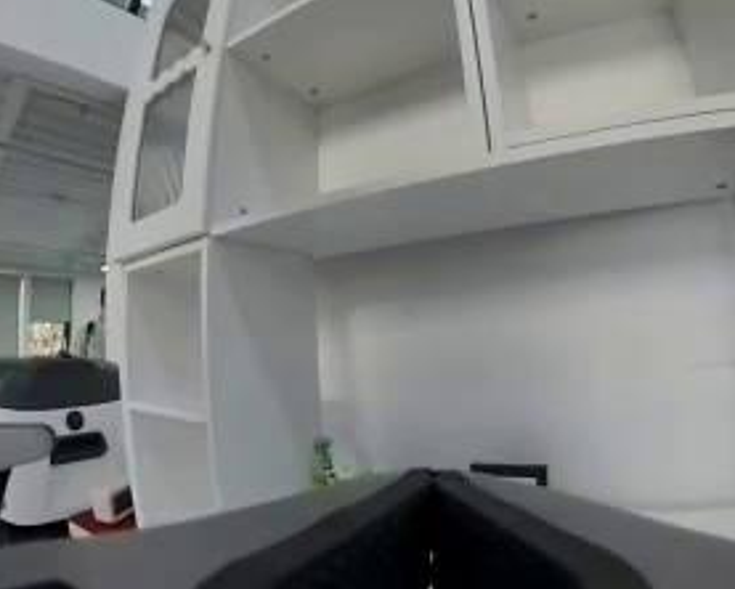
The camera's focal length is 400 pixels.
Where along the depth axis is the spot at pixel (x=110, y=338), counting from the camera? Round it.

152 cm

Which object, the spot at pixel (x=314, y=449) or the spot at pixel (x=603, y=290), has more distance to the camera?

the spot at pixel (x=314, y=449)

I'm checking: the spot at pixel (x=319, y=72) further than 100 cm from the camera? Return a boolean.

false

